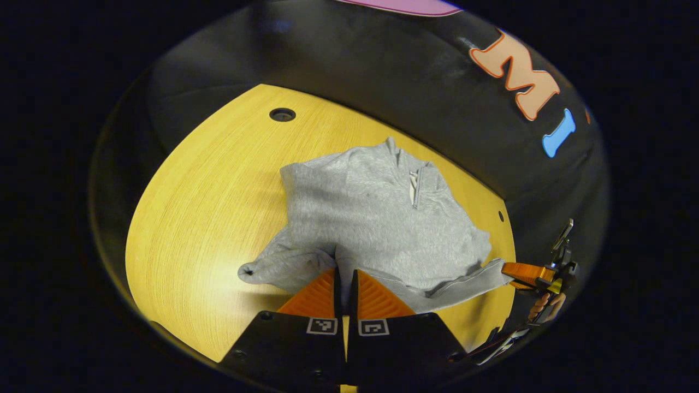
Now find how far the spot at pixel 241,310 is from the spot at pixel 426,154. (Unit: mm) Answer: I get 537mm.
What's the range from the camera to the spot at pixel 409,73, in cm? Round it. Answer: That's 26cm.
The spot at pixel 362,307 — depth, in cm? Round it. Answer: 9cm or so.
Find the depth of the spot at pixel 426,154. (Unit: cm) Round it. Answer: Around 43cm.
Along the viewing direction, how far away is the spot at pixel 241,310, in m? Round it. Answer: 0.13m from the camera.
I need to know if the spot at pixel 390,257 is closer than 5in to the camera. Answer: No.
